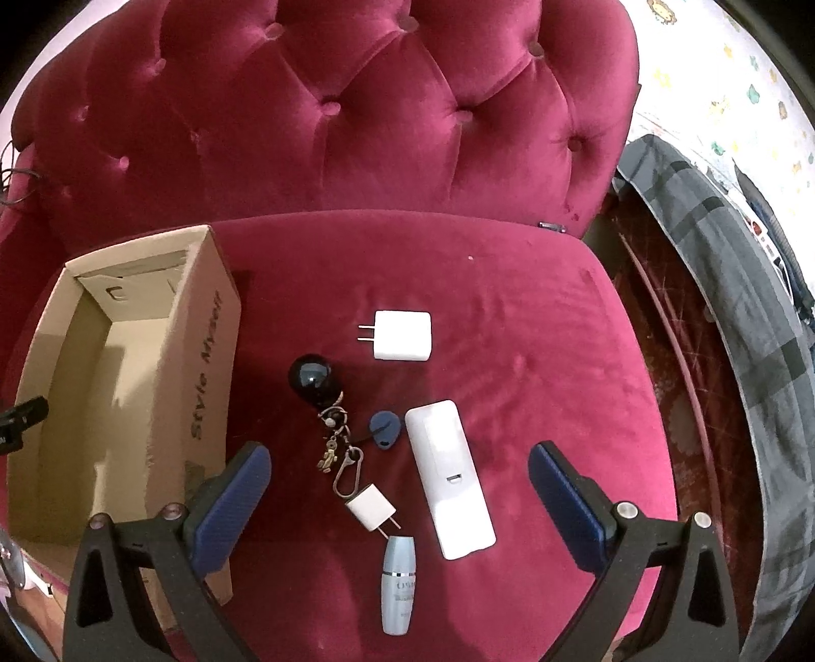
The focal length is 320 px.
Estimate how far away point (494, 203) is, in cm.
41.8
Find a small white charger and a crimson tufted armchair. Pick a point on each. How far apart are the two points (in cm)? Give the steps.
Small white charger: pixel (403, 336), depth ≈ 27.6 cm
Crimson tufted armchair: pixel (369, 155), depth ≈ 35.4 cm
Difference across the image ≈ 25.0 cm
Depth difference = 35.4 − 27.6 = 7.8 cm
Total distance = √(difference across the image² + depth difference²) = √(25.0² + 7.8²) = 26.2 cm
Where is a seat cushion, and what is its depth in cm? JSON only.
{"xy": [536, 352], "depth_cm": 31.2}
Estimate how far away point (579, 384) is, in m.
0.30
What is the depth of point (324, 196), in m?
0.39
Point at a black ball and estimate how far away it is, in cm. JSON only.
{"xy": [312, 378], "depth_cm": 23.9}
